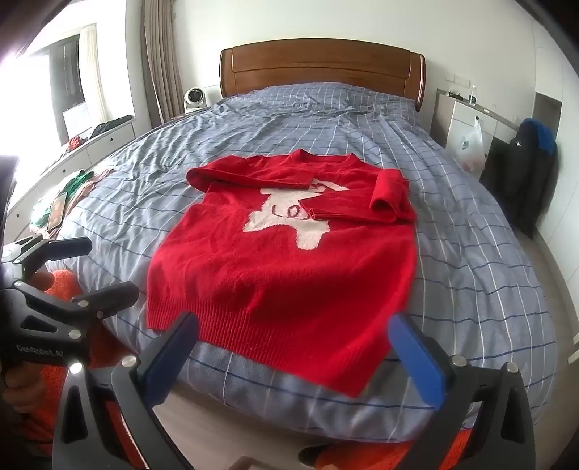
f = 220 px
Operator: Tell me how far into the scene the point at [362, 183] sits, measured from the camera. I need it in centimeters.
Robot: ~41 centimeters.
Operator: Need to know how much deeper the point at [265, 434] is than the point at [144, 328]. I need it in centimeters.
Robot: ~29 centimeters.
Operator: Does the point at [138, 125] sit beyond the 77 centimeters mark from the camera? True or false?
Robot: True.
